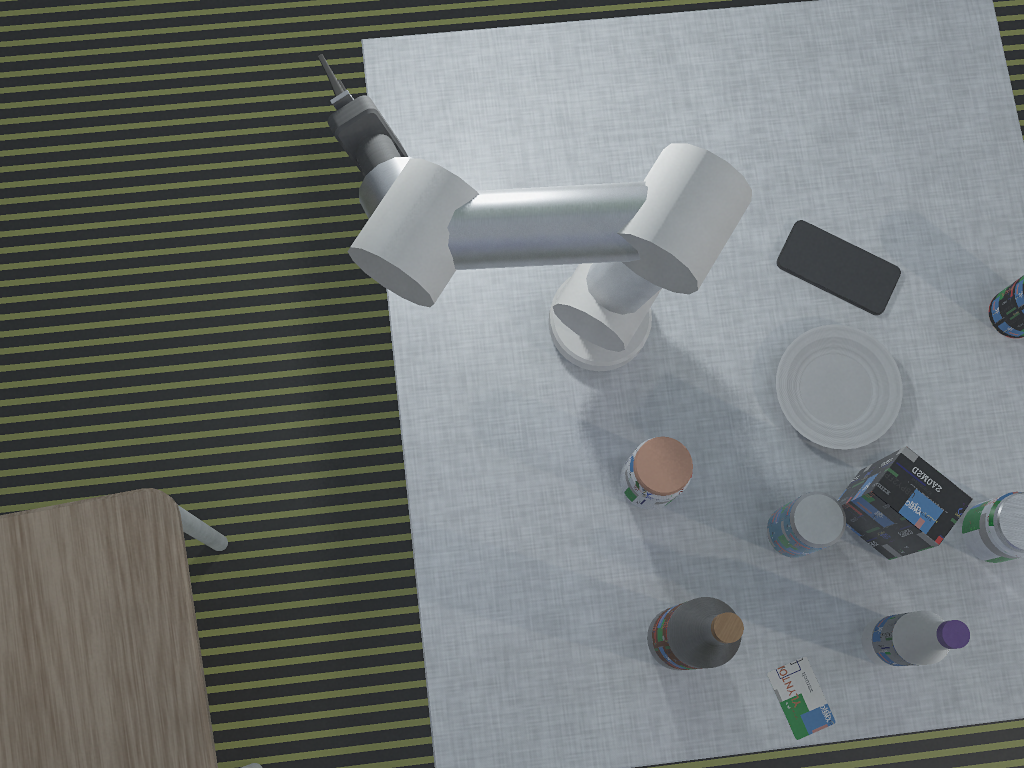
[request] Report the depth value at the bottle at pixel (695,634). (Unit: feet)
[reply] Roughly 4.5 ft.
[request] Depth of the box at pixel (902,504) from the viewer (feet)?
[reply] Roughly 4.8 ft.
[request] How far is pixel (411,190) from where the picture was taken (feet)?
[reply] Roughly 4.1 ft.
[request] distance from camera to the phone at pixel (838,267) (feet)?
[reply] Roughly 5.6 ft.
[request] Looking at this photo, what's the depth of pixel (554,195) (feet)?
[reply] Roughly 4.1 ft.
[request] Depth estimate for pixel (431,149), please. (Unit: feet)
[reply] Roughly 5.7 ft.
[request] Would pixel (3,727) be more than 3.9 ft from the camera in this shot?
[reply] Yes.
